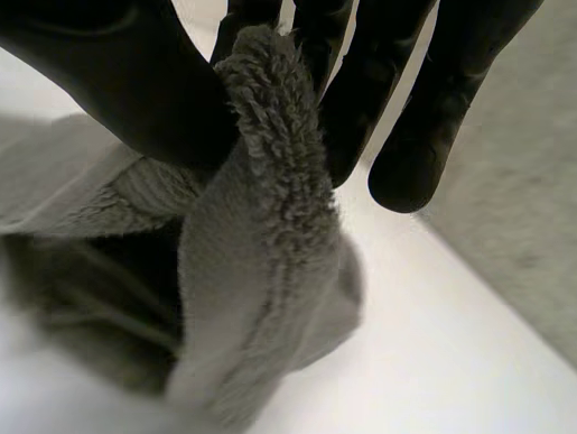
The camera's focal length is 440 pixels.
1. What distance is the point at 482,159 from the camera at?
A) 150.3 centimetres
B) 72.6 centimetres
B
2. Work out how far the point at 476,247 is from the camera's viewpoint.
A) 50.7 centimetres
B) 74.1 centimetres
B
3. Which is nearer in depth, the point at 511,80 or the point at 532,395?
A) the point at 511,80
B) the point at 532,395
B
4. The point at 476,247 and the point at 485,212: distance?
A) 13.0 centimetres
B) 5.9 centimetres
B
5. How far from the camera would you say the point at 466,276 is?
A) 18.9 centimetres
B) 29.5 centimetres
C) 71.9 centimetres
D) 46.1 centimetres
C
6. From this vantage point, how far off is the point at 505,154?
A) 140.1 centimetres
B) 70.5 centimetres
C) 17.8 centimetres
D) 35.4 centimetres
B
7. Is the point at 485,212 less than 50 centimetres from the camera?
A) No
B) Yes
A
8. What's the 3D distance the point at 505,154 to the point at 466,276?
A) 20.1 centimetres
B) 68.9 centimetres
C) 30.3 centimetres
D) 45.7 centimetres
A
